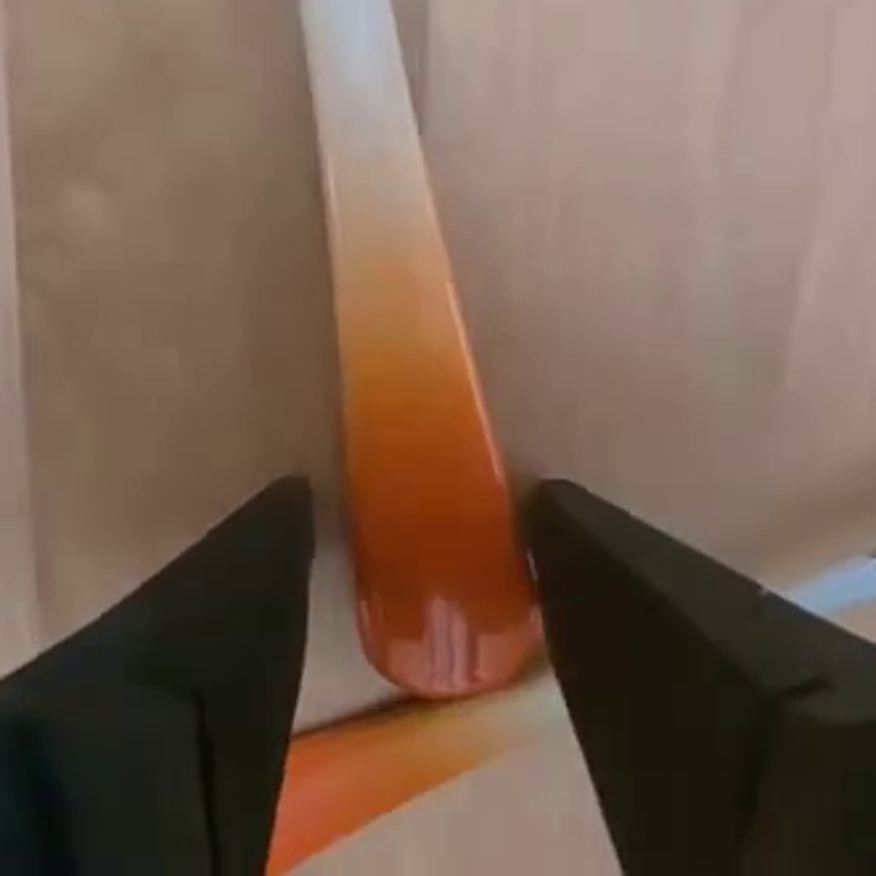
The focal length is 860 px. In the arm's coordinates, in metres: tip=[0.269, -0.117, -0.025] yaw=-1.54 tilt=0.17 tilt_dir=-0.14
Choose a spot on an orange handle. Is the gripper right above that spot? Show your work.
Orange handle: pixel (398, 400)
Going straight down, the gripper lands at: (412, 540)
Error right in the picture: about -0.003 m
Error up in the picture: about 0.021 m
Picture right, in the arm's axes = (cos(yaw), sin(yaw)) = (cos(-1.54), sin(-1.54)) = (0.031, -1.000)
Picture up, in the arm's axes = (-sin(yaw), cos(yaw)) = (1.000, 0.031)
Move = error right * picture right + error up * picture up = -0.003 * (0.031, -1.000) + 0.021 * (1.000, 0.031) = (0.021, 0.004) m
New position = tip + move = (0.269, -0.117) + (0.021, 0.004) = (0.290, -0.113) m
Length of the move = sqrt(0.021^2 + 0.004^2) = 0.021 m
Lined up (within 0.02 m)? 0.021 >= 0.02, so no
